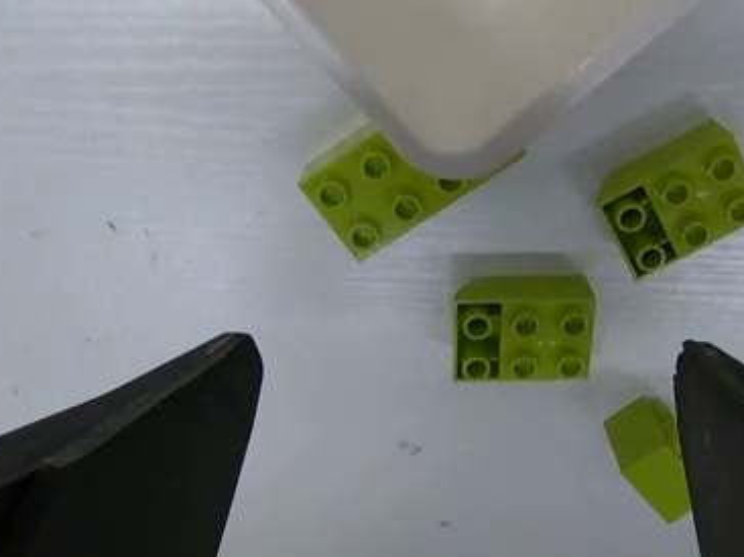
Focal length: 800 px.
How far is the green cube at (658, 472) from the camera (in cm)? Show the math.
True size ≈ 4.4 cm
Edge pixels: (632, 403), (676, 519)
Apparent size = √((676 - 632)² + (519 - 403)²) = 124 px
Distance from the camera = focal length · true size / apparent size = 800 · 4.4 / 124 = 28.4 cm
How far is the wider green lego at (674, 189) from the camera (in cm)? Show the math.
True size ≈ 3.5 cm
Edge pixels: (654, 148), (703, 246)
Apparent size = √((703 - 654)² + (246 - 148)²) = 110 px
Distance from the camera = focal length · true size / apparent size = 800 · 3.5 / 110 = 25.5 cm
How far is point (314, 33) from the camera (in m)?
0.15
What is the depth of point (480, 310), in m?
0.26
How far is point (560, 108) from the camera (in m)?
0.17
